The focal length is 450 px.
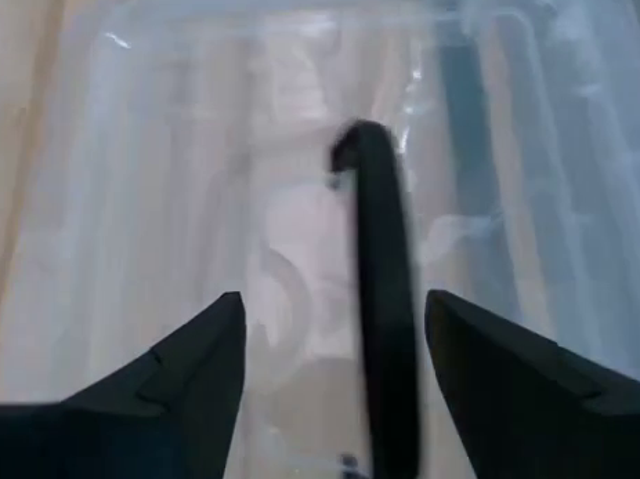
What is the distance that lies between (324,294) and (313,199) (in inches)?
2.65

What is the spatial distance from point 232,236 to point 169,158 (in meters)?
0.079

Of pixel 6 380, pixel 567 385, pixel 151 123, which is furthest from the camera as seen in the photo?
pixel 151 123

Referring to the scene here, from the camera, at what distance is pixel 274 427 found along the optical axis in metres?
0.267

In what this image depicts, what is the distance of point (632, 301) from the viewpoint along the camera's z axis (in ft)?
0.974

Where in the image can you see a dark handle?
(380, 311)

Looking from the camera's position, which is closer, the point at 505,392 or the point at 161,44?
the point at 505,392

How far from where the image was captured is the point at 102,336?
0.925ft

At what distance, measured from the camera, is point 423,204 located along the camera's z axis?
314 mm

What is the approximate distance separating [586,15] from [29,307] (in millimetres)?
467

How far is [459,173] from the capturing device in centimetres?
32.2

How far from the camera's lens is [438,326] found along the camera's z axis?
0.325ft

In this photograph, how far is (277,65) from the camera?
34.7 centimetres

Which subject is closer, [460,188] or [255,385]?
[255,385]

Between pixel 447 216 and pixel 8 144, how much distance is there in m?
0.327

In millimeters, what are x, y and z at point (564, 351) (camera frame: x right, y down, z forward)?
(39, 18, 74)

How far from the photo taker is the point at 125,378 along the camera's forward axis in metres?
0.062

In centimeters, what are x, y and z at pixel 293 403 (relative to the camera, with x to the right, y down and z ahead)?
(-1.6, 10.0, 27.2)
